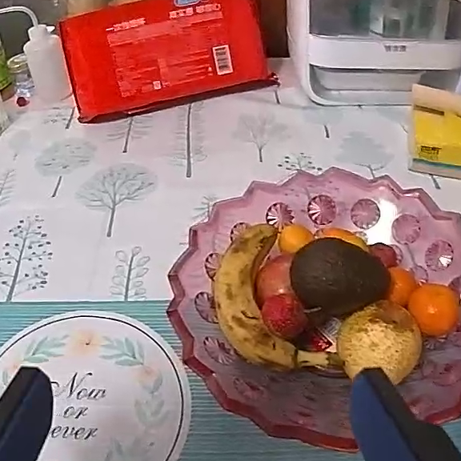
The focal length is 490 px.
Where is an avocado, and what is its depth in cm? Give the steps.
Pixel: (338, 278)
Edges: (323, 314), (353, 245)
Apparent size = sqrt((353 - 323)**2 + (314 - 245)**2) = 75 px
True size ~ 5.6 cm
Distance = focal length * true size / apparent size = 490 * 5.6 / 75 = 36.6 cm
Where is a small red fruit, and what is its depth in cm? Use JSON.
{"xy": [285, 318], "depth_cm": 35.3}
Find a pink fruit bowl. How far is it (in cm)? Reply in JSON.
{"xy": [294, 405], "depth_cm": 34.0}
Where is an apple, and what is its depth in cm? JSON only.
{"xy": [276, 271], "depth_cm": 39.5}
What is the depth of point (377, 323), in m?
0.338
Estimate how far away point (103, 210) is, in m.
0.559
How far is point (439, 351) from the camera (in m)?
0.357
